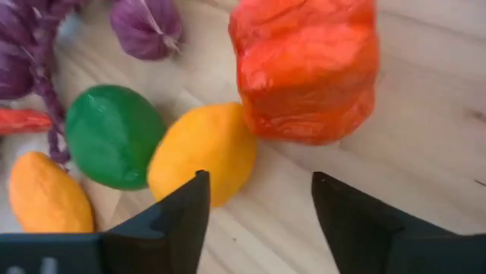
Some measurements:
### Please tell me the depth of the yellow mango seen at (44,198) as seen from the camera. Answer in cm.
I'd estimate 22.9 centimetres.

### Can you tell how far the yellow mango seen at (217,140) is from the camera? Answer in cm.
The camera is 12.9 centimetres from the yellow mango seen at (217,140).

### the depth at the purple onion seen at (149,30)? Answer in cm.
It's about 16.7 centimetres away.

